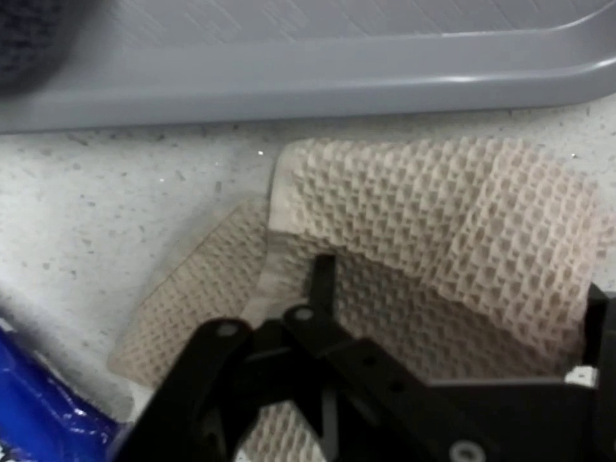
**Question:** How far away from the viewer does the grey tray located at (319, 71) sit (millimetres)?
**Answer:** 141

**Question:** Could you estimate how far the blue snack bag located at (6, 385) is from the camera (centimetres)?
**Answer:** 18.3

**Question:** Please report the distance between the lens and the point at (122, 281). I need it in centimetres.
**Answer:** 19.6

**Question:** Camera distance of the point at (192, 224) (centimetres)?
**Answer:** 18.2

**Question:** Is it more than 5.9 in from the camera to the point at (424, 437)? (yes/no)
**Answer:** No

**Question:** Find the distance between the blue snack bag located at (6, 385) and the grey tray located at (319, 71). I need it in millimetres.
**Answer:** 160

